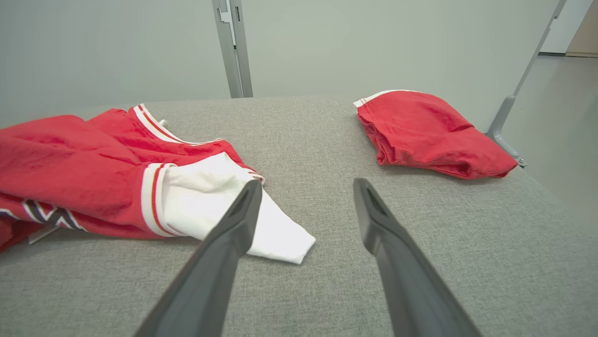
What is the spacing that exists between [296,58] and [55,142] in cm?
65.3

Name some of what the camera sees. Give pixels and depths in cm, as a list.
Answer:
- garment (70, 164): 18.5 cm

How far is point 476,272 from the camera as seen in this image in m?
0.18

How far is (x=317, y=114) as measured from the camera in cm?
38.1

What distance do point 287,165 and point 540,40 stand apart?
1.00 m

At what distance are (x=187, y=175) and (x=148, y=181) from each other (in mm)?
29

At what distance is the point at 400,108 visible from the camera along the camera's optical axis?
30.5cm

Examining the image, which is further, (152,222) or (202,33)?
(202,33)

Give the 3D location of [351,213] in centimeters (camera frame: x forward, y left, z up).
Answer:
(22.0, -5.2, -4.3)

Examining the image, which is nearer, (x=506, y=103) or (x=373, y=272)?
(x=373, y=272)

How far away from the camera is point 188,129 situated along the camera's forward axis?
1.101ft

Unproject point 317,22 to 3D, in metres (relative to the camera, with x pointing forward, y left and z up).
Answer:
(0.665, -0.061, 0.421)

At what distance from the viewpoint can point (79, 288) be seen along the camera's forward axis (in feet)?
0.56

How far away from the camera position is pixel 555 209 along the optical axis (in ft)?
0.76

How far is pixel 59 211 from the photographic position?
17.7 centimetres

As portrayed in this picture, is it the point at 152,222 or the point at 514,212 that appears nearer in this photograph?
the point at 152,222

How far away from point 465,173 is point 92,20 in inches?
36.50

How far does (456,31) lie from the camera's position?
0.69 m
